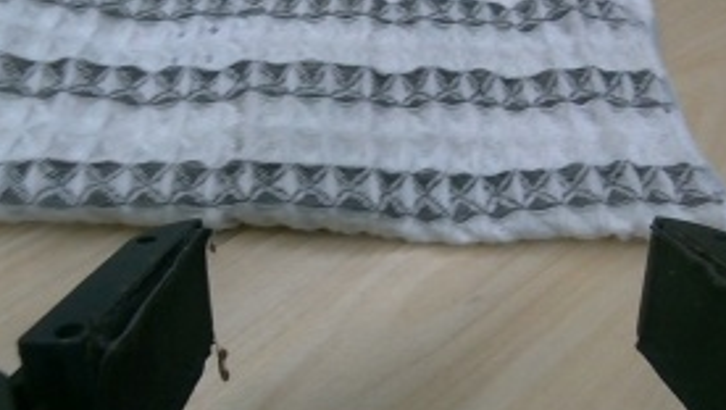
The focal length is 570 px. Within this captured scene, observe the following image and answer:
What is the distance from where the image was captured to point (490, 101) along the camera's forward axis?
0.165 m

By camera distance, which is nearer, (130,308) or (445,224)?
(130,308)

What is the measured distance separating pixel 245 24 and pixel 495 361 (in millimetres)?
122

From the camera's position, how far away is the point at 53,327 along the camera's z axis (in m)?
0.064

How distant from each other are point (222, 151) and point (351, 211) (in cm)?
3.8

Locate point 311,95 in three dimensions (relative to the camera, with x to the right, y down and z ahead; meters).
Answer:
(-0.014, -0.030, 0.158)

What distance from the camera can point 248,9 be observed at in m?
0.180

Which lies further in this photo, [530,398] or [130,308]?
[530,398]

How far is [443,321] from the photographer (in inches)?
5.30

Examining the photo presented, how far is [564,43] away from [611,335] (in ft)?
0.304

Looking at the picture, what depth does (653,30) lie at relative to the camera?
193mm

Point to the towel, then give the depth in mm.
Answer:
(248,64), 165 mm

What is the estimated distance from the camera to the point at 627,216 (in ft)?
0.473

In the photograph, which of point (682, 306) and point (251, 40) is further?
point (251, 40)

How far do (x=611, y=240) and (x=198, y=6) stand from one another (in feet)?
0.465

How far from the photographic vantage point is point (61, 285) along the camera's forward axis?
13.1 centimetres

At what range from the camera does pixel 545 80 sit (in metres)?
0.170

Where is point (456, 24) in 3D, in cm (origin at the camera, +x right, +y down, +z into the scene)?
(3.0, -5.7, 18.1)
